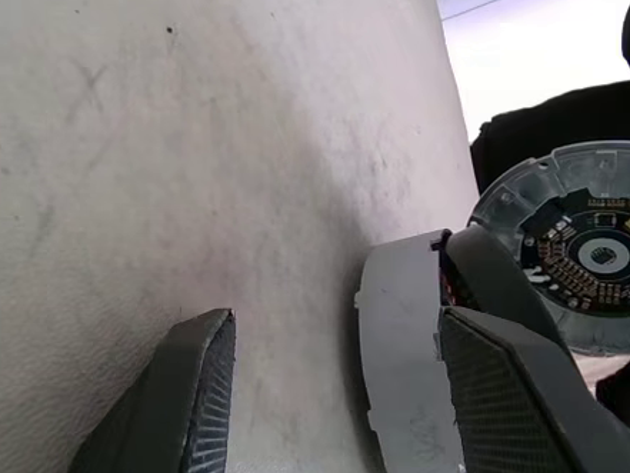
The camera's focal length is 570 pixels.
Comparing how far point column 100, row 279 and point column 185, row 217 are from the camera, the nearer is point column 100, row 279.
Between point column 235, row 50 and point column 192, row 182, the one that lies farther from the camera is point column 235, row 50.
Judging by eye, point column 622, row 216 is 6.1 inches from the camera.
The distance from point column 235, row 50 to point column 192, row 182 is 1.8 inches.
Point column 325, row 259 has a depth from the camera of 6.0 inches.
The distance between the lens and point column 406, row 420 is 5.4 inches.
